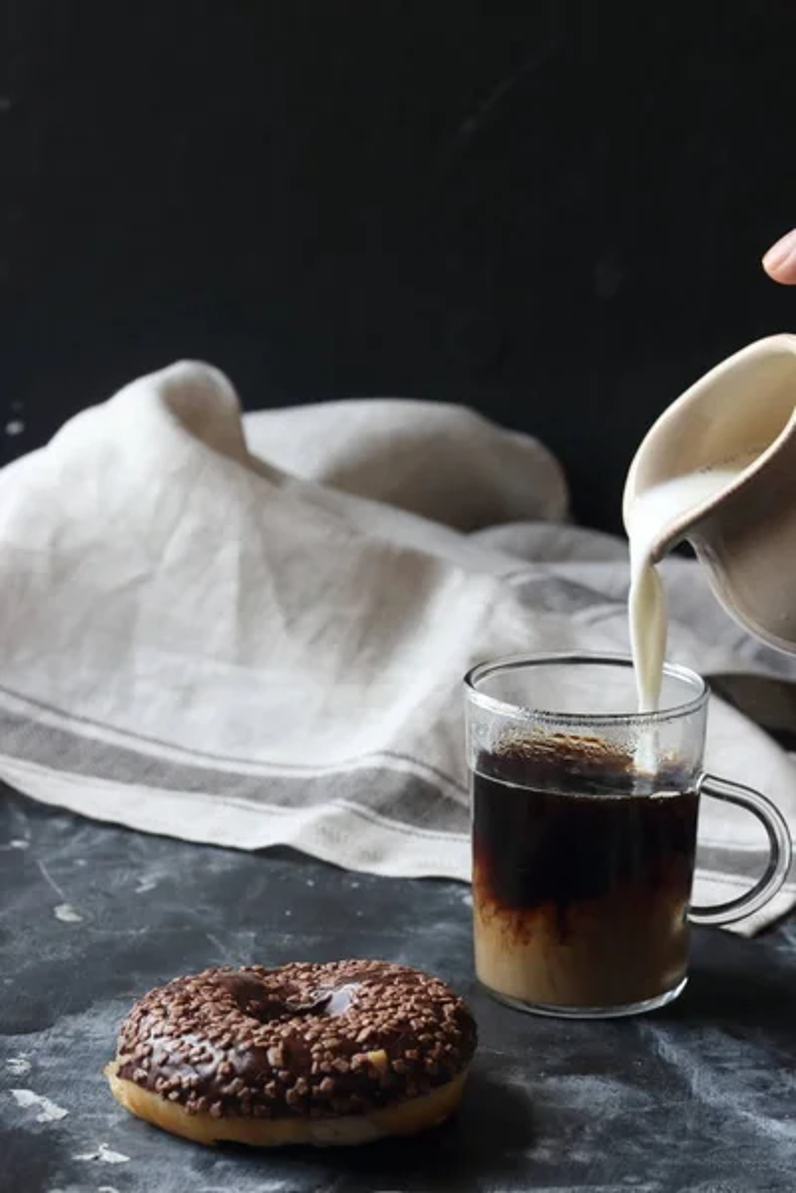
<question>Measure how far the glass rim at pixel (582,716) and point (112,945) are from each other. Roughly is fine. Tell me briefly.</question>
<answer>roughly 18 centimeters</answer>
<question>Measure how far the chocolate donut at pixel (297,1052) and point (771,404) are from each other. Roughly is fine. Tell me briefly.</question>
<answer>roughly 24 centimeters</answer>
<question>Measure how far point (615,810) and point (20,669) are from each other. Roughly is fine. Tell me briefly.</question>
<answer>roughly 32 centimeters</answer>
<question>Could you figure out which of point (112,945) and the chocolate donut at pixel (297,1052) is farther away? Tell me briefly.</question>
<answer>It would be point (112,945).</answer>
